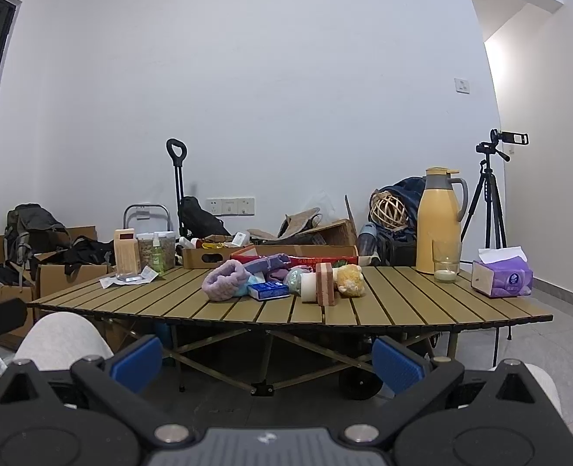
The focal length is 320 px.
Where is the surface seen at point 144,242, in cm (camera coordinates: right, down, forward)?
(-44.8, 2.4, 95.7)

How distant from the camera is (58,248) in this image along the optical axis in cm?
152.4

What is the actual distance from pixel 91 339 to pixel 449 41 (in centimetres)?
202.4

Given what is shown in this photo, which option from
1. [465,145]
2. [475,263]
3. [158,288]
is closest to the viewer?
[475,263]

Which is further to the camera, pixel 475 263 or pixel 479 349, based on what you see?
pixel 479 349

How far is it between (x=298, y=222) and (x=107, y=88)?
1445mm

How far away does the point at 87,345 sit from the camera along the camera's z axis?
302mm

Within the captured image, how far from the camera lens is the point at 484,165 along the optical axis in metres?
1.23

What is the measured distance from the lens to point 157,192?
163.0 cm

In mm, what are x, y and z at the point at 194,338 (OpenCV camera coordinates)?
(-194, 222, 645)

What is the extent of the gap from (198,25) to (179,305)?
1.67 meters

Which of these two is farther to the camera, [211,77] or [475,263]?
[211,77]

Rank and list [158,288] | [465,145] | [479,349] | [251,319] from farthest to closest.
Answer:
[465,145]
[479,349]
[158,288]
[251,319]

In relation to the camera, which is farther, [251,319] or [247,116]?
[247,116]

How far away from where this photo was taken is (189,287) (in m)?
0.77

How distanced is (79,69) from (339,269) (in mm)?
2077

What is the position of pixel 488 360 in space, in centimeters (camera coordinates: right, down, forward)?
(92.4, 54.7, 117.5)

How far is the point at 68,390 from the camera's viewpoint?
6.7 cm

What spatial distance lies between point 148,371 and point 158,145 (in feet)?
5.63

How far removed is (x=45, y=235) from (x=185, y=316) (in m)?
1.47

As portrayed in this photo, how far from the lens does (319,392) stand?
1069 mm

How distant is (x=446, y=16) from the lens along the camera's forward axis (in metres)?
1.42

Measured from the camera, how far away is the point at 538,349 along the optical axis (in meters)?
1.21
